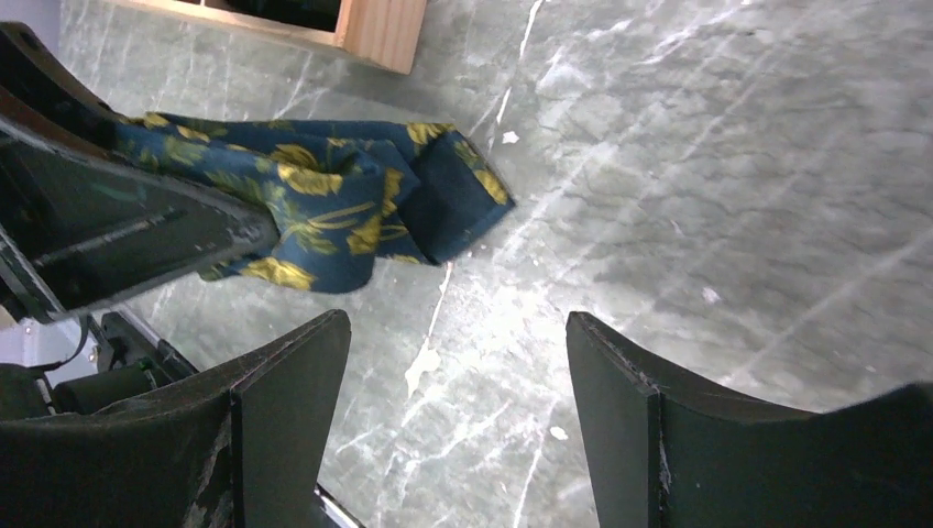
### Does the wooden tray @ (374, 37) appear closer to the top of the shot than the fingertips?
Yes

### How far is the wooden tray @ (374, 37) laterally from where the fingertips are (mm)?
Left 42 millimeters

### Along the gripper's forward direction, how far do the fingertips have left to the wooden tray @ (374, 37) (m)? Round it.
About 0.14 meters

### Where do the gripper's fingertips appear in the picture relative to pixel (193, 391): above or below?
Above

